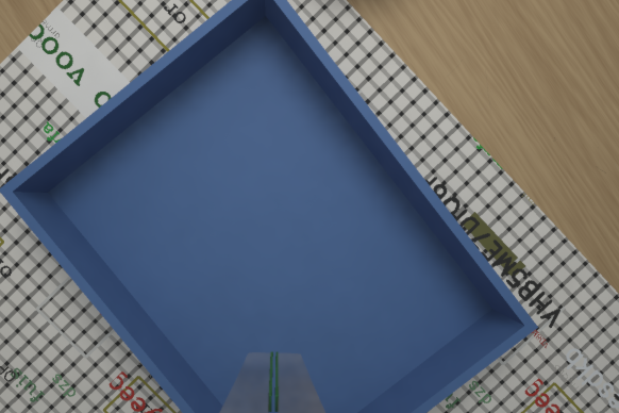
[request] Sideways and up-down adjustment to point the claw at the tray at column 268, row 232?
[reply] 0.6 centimeters left; 1.4 centimeters up
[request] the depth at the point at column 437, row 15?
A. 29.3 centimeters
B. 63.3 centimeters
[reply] A
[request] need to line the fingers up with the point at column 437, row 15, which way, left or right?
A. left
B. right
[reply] B
